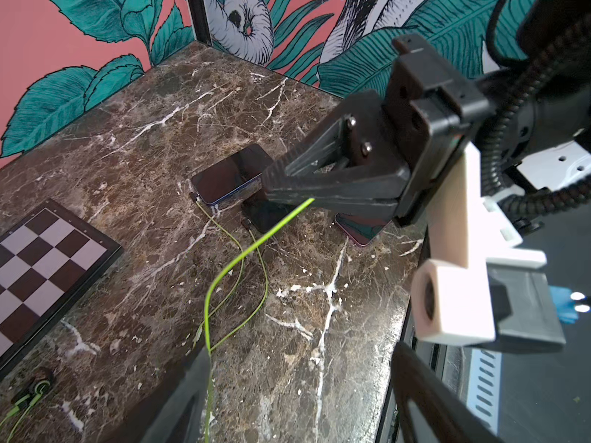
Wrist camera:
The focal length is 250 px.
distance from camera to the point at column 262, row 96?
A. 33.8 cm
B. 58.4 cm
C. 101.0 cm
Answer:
B
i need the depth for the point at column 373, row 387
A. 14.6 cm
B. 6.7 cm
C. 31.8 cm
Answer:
C
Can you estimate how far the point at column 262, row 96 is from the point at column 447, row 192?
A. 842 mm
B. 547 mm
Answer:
B
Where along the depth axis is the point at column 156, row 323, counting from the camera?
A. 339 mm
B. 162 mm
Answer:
A
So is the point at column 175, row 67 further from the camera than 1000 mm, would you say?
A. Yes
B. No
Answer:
B
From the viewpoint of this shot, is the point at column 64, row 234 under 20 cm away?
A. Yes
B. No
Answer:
B
